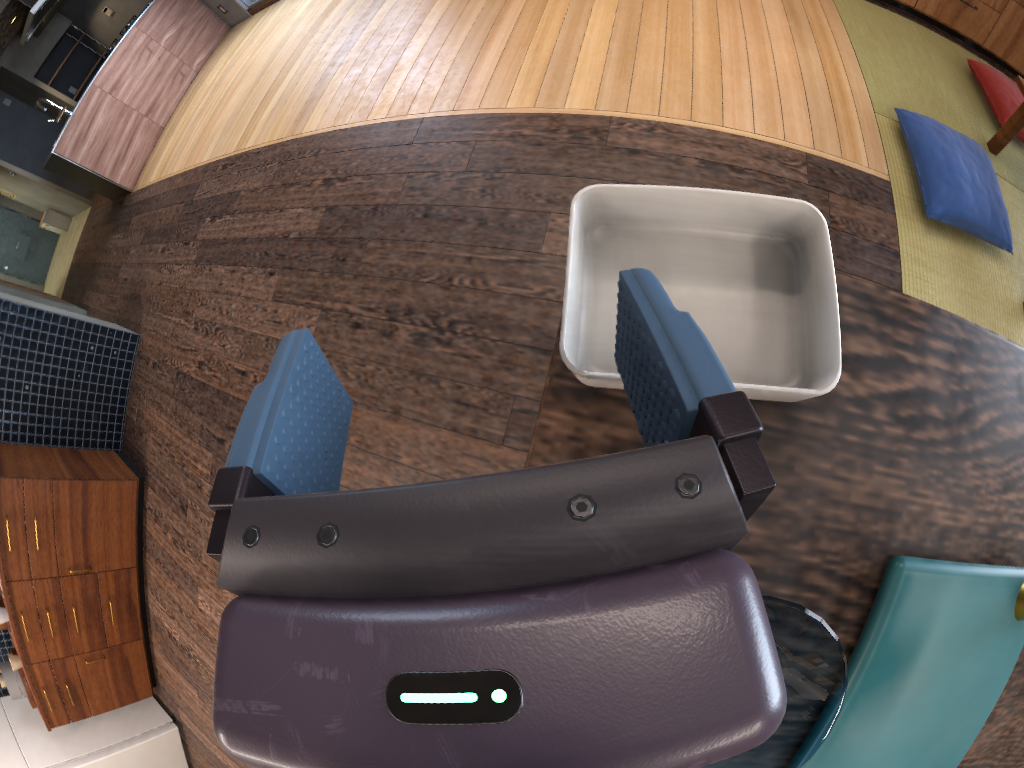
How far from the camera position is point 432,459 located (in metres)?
1.01

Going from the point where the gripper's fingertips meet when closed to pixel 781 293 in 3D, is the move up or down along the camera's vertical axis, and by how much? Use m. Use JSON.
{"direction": "up", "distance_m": 0.030}

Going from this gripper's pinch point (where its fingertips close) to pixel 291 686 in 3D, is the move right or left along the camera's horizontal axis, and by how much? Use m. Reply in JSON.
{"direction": "left", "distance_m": 0.020}

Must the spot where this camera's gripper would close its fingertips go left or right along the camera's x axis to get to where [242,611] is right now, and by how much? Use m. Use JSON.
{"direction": "left", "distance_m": 0.033}

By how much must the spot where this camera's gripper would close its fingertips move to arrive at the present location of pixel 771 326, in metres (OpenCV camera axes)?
(0.135, -0.014, 0.036)

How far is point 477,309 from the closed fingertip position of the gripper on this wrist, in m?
0.92

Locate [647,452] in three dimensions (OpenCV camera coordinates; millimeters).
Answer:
(23, 12, 67)

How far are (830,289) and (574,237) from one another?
11.2 cm

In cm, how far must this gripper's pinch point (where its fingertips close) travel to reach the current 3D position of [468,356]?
89.3

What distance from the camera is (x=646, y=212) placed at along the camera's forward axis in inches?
6.95

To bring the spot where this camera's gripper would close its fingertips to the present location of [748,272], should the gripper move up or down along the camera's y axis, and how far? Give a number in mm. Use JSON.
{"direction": "up", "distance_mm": 40}

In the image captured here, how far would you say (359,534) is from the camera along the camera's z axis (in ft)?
0.21

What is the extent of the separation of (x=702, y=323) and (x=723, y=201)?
5.7 centimetres

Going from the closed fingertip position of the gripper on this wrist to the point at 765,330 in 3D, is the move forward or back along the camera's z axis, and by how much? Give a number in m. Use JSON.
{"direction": "forward", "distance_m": 0.037}

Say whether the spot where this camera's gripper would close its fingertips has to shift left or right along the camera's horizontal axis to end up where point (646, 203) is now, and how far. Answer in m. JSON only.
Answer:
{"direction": "right", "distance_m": 0.074}

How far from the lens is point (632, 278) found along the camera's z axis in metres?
0.11

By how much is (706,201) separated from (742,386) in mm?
83

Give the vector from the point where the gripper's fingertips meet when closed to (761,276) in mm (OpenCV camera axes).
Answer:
(133, -38, 40)

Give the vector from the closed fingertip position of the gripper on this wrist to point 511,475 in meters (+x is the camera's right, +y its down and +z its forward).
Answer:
(0.014, 0.028, -0.062)

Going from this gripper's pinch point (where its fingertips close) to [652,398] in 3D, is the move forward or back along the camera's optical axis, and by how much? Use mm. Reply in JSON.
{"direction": "back", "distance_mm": 29}
